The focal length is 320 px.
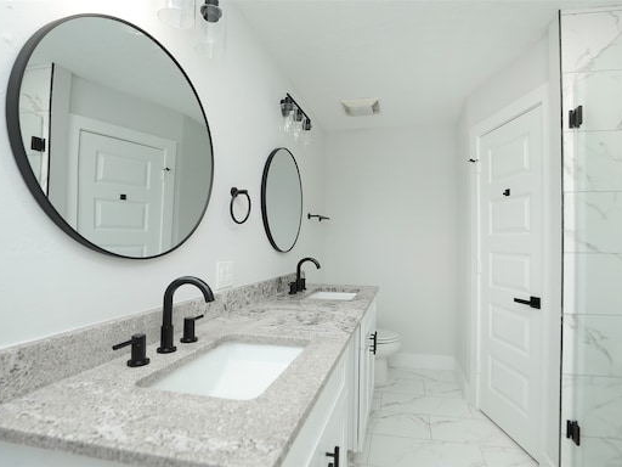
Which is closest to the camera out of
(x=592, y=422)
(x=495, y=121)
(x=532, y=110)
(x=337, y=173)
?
(x=592, y=422)

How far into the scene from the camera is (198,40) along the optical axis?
1245mm

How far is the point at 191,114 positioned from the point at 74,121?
466 millimetres

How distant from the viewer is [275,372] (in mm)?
1028

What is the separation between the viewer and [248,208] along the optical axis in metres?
1.71

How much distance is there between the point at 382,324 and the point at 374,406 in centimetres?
97

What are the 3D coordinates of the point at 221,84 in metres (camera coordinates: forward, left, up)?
(1.50, 0.40, 0.68)

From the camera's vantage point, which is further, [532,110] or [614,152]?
[532,110]

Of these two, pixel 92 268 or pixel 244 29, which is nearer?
pixel 92 268

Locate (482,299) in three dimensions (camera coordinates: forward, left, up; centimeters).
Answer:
(228, -127, -49)

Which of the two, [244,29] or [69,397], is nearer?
[69,397]

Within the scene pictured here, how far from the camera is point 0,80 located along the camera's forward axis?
718 mm

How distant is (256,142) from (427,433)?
2.07m

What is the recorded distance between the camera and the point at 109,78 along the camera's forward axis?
0.97 meters

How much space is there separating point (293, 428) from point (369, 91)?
2.46m

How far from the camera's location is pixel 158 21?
1.14m

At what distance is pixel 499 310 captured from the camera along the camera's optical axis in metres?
2.09

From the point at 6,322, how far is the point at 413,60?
223cm

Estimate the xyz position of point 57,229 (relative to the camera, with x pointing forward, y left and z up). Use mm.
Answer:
(821, 601, 10)

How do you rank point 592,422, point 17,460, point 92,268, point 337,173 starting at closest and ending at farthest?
point 17,460
point 92,268
point 592,422
point 337,173

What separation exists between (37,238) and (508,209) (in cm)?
227

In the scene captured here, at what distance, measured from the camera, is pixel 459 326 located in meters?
2.85

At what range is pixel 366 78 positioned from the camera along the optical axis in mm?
2278
